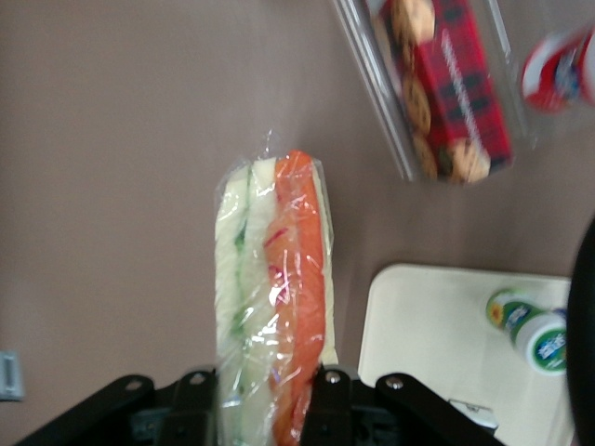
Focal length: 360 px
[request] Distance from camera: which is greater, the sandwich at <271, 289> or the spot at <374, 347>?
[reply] The spot at <374, 347> is more distant.
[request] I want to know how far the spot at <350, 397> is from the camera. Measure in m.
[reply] I'd say 0.098 m.
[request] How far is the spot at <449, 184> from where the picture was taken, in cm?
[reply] 37.2 cm or so.
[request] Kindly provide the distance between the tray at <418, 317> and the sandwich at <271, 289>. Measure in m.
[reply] It's about 0.326 m.
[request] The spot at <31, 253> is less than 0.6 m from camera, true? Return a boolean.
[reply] true
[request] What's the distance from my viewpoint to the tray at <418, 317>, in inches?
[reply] Its depth is about 16.0 in.
